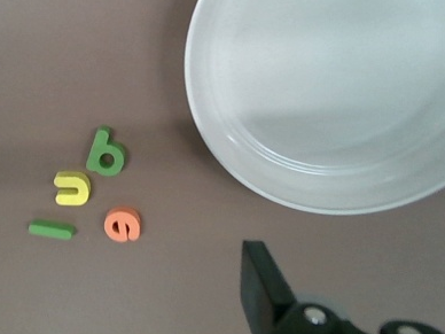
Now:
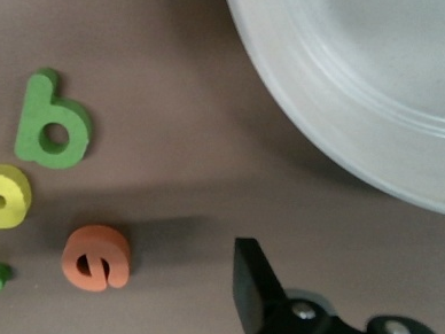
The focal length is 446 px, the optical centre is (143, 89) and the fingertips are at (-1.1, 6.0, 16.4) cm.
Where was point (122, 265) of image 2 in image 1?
[136, 228]
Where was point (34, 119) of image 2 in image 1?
[97, 151]
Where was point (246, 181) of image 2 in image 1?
[199, 185]
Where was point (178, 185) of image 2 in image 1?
[167, 186]
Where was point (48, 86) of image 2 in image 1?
[106, 136]
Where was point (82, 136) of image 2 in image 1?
[120, 160]
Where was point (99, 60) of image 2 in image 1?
[131, 124]
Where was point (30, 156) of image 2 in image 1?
[93, 169]
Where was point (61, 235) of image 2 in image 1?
[105, 210]
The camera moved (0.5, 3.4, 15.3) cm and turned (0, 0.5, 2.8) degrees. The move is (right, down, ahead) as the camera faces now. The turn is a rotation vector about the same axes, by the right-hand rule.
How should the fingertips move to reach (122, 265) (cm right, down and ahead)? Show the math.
Match in image 1: (136, 228)
Lens distortion: small
With the camera's turn undone = (136, 228) rotated by (0, -0.5, -2.8) degrees = (139, 228)
Disparity in y = 228 − 265 = -37 px
Pixels from centre = 228 − 89 = 139 px
Depth = (focal length × move down − pixels from centre × move ahead) / disparity = (446 × 3.4 − 139 × 15.3) / (-37) = (1516.4 − 2126.7) / (-37) = -610.3 / (-37) = 16.5 cm
Right of the camera = (x − centre x) × depth / focal length = (122 − 143) × 16.5 / 446 = -0.8 cm
Down from the camera = (y − centre y) × depth / focal length = (265 − 89) × 16.5 / 446 = 6.5 cm
From the fingertips = (right, down, depth) − fingertips = (-0.8, 6.5, 16.5) − (-1.1, 6.0, 16.4) = (0.3, 0.5, 0.1) cm
Is that point where the fingertips would close? yes
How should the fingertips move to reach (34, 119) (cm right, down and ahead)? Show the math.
Match in image 1: (97, 151)
Lens distortion: small
With the camera's turn undone = (97, 151) rotated by (0, -0.5, -2.8) degrees = (96, 153)
Disparity in x = 96 − 34 = 62 px
Pixels from centre = 96 − 143 = -47 px
Depth = (focal length × move right − pixels from centre × move ahead) / disparity = (446 × 0.5 − (-47) × 15.3) / 62 = (223 − (-719.1)) / 62 = 942.1 / 62 = 15.2 cm
Right of the camera = (x − centre x) × depth / focal length = (34 − 143) × 15.2 / 446 = -3.7 cm
Down from the camera = (y − centre y) × depth / focal length = (119 − 89) × 15.2 / 446 = 1.0 cm
From the fingertips = (right, down, depth) − fingertips = (-3.7, 1.0, 15.2) − (-1.1, 6.0, 16.4) = (-2.6, -5.0, -1.2) cm
Is that point where the fingertips would close? no
